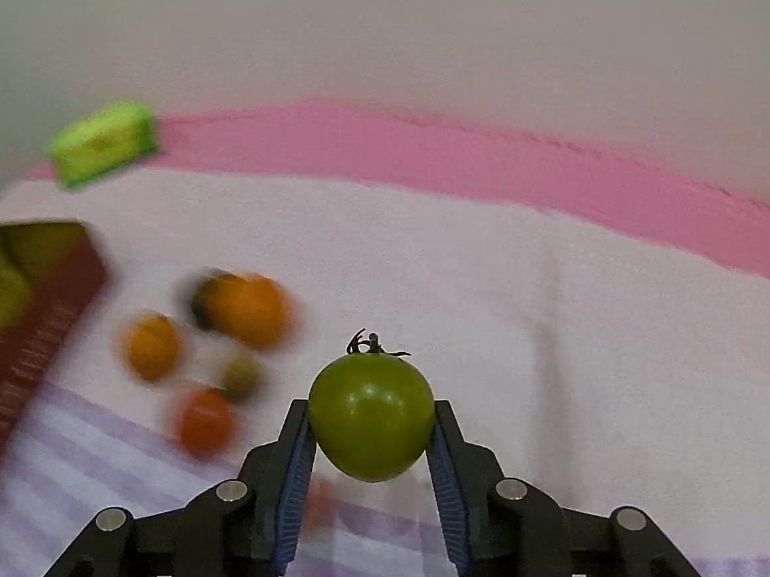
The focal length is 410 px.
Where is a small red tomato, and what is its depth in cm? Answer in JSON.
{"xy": [206, 420], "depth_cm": 15.3}
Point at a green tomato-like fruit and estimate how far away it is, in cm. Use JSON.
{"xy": [370, 402], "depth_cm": 9.9}
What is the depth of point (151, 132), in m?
0.398
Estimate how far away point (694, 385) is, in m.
0.176
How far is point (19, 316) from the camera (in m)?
0.170
